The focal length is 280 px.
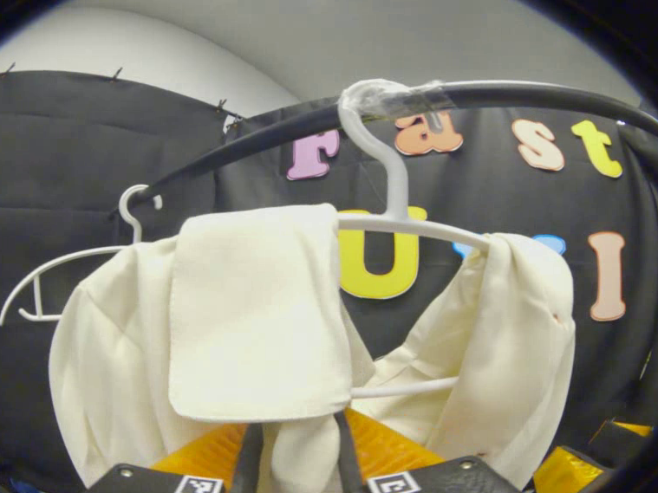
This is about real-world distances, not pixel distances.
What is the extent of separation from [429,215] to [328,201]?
0.374m

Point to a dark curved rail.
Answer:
(519, 95)

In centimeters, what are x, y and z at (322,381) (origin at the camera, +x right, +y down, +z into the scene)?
(-0.1, 4.9, 7.9)

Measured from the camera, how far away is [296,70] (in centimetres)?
220.3

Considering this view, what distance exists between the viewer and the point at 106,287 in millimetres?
102

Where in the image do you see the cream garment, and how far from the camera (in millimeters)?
[259,340], 85 millimeters

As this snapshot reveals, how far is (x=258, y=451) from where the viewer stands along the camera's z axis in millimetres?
76

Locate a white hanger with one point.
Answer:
(398,219)

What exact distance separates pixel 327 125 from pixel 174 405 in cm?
18.2

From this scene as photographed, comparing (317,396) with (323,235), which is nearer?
(317,396)

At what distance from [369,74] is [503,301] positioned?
2.883 metres

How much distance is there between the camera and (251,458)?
0.069 meters

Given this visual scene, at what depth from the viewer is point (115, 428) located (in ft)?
0.269

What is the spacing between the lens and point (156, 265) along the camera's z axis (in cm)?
10.4

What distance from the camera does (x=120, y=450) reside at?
0.078 meters

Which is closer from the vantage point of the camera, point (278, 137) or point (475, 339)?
point (475, 339)

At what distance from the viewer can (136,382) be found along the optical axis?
0.093 metres

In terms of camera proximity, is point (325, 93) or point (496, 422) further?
point (325, 93)

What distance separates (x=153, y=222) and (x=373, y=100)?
108.0 centimetres

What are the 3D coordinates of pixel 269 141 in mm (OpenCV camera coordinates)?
(-41, -89, 189)
